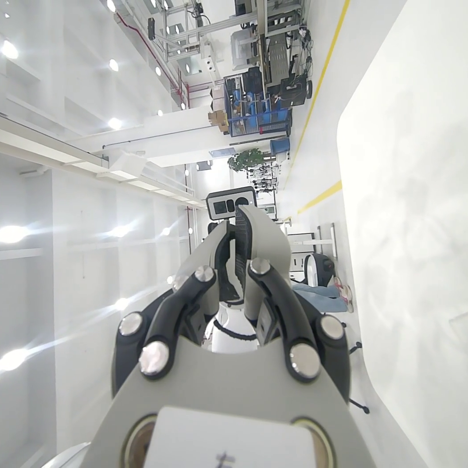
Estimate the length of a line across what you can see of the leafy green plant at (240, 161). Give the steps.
Real size ~ 114.3 cm
Endpoints: (229, 166), (262, 153)
Size in the image = sqrt((262 - 229)**2 + (166 - 153)**2) = 35 px
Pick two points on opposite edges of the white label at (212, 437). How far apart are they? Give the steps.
Real size ~ 3.7 cm
Endpoints: (152, 437), (311, 437)
Size in the image = 311 - 152 = 159 px
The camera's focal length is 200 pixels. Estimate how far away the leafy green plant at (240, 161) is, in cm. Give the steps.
Distance = focal length * real size / size in the image = 200 * 114.3 / 35 = 653.1 cm
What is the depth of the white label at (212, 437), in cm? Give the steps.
Distance = focal length * real size / size in the image = 200 * 3.7 / 159 = 4.7 cm
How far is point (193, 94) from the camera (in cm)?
661.2
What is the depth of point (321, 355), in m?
0.064
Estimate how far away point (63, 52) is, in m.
3.968
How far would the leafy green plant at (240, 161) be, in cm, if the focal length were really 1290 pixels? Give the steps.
Distance = focal length * real size / size in the image = 1290 * 114.3 / 35 = 4212.8 cm
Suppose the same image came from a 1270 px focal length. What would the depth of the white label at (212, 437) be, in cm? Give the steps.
Distance = focal length * real size / size in the image = 1270 * 3.7 / 159 = 29.6 cm
